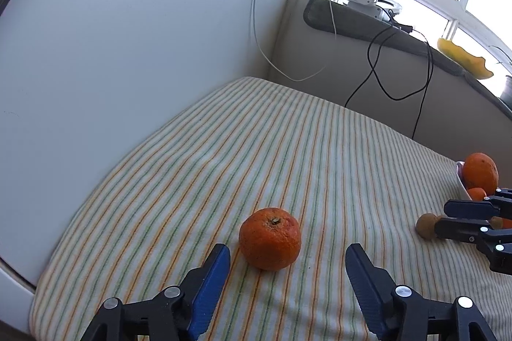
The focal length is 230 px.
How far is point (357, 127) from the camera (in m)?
0.321
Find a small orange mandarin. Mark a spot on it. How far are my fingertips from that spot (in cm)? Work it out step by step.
Where the fingertips would meet: pixel (287, 247), depth ≈ 13.1 cm
Small orange mandarin: pixel (270, 239), depth ≈ 12.1 cm
Ahead = object depth - fingertip depth = 12.1 - 13.1 = -1.0 cm
Right of the fingertips ≈ -1.0 cm
Down from the fingertips ≈ -0.7 cm
Straight-line distance = √(ahead² + right² + down²) = √((-1.0)² + (-1.0)² + (-0.7)²) = 1.6 cm
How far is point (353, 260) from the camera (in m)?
0.100
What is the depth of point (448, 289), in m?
0.150
